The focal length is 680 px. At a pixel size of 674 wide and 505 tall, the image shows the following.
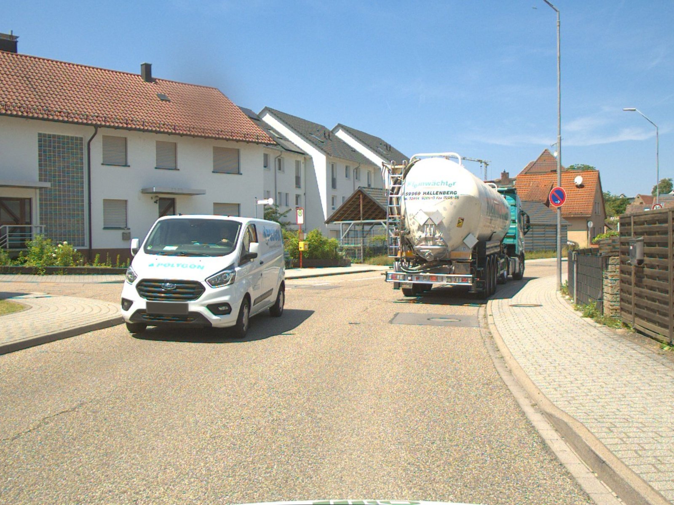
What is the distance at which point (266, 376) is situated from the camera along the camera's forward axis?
26.3 feet

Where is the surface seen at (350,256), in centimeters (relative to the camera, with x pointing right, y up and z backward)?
(86, -25, -4334)

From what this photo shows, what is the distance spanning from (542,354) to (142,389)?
5.43m

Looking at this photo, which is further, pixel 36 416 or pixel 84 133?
pixel 84 133

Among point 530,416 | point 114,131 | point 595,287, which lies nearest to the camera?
point 530,416

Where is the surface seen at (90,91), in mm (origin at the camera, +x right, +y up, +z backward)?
(-11692, 7259, -32097)

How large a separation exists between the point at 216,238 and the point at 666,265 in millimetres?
7581

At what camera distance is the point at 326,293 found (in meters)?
20.3

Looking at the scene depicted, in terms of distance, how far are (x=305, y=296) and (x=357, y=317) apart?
4.66 metres

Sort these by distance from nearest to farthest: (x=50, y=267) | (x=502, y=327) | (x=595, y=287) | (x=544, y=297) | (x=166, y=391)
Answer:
(x=166, y=391) → (x=502, y=327) → (x=595, y=287) → (x=544, y=297) → (x=50, y=267)

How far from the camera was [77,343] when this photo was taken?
32.4ft

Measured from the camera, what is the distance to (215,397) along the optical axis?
683cm

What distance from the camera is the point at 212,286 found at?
1062 cm

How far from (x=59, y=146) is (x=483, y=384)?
26.2 metres

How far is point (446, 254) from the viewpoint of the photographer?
18127 mm

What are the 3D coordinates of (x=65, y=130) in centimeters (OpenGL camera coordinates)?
(-1178, 505, -2938)

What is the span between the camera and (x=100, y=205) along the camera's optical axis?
30527 millimetres

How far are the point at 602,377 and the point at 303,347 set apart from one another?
427 cm

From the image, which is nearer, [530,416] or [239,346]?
[530,416]

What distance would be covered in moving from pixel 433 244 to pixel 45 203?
1885 centimetres

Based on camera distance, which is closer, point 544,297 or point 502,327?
point 502,327

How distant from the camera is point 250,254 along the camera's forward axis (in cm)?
1154

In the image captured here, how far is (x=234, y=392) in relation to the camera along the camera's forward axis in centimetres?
715
